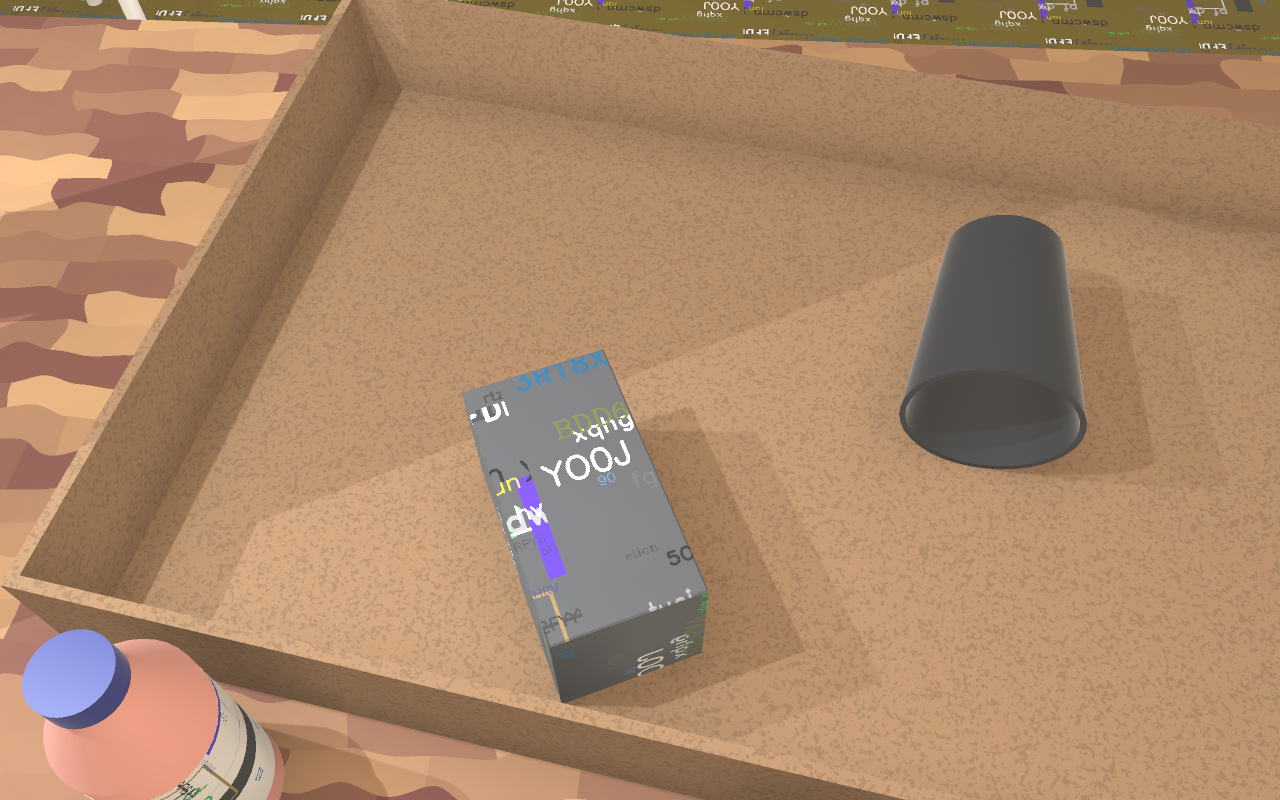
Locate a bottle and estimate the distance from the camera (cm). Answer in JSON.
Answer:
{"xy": [145, 724], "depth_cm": 38.6}

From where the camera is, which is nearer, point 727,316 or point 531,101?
point 727,316

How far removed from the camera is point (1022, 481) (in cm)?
57.1

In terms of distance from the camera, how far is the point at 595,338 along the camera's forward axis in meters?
0.621

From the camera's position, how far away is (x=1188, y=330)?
0.621m

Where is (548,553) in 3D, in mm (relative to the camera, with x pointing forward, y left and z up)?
(469, 39, -65)

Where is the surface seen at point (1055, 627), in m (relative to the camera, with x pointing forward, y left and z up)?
(0.528, -0.197, -0.108)

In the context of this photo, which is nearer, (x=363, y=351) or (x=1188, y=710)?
(x=1188, y=710)

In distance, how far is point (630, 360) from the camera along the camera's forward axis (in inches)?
24.13

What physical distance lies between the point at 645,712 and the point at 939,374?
0.678ft

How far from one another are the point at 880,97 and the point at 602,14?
1608 millimetres

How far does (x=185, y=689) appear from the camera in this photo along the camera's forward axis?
15.88 inches

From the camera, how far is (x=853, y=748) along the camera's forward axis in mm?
499

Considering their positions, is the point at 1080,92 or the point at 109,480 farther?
the point at 1080,92

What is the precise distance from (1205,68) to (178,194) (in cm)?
66.8

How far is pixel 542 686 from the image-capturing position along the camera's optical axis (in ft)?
1.690

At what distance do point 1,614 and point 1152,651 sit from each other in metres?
0.550

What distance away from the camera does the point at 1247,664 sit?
518 millimetres
